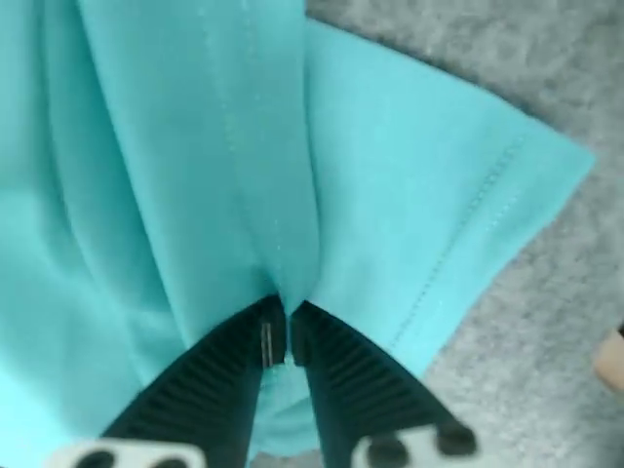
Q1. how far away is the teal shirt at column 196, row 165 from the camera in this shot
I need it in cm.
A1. The camera is 10.0 cm from the teal shirt at column 196, row 165.

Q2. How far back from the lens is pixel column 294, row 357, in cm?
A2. Somewhere near 12.1 cm.

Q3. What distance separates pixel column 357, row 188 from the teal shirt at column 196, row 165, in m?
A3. approx 0.039 m

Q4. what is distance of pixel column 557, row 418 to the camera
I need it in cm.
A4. That's 16.6 cm.

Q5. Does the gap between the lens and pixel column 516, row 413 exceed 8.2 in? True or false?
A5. false

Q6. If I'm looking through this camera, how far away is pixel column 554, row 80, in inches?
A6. It's 3.9 in away.

